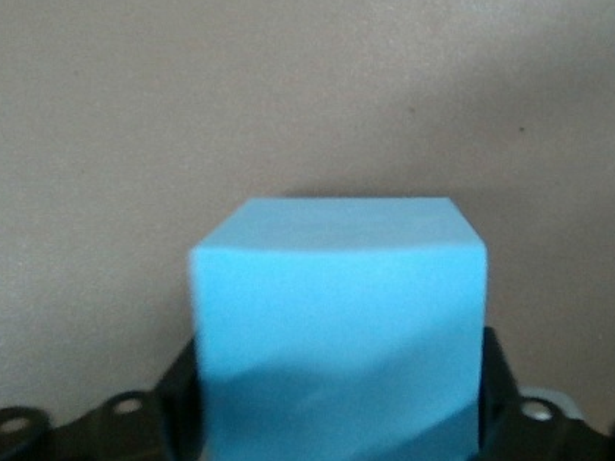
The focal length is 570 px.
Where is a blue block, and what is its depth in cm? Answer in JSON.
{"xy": [338, 306], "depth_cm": 12.3}
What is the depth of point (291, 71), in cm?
18.9
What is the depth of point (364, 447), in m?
0.13
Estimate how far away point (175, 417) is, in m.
0.12
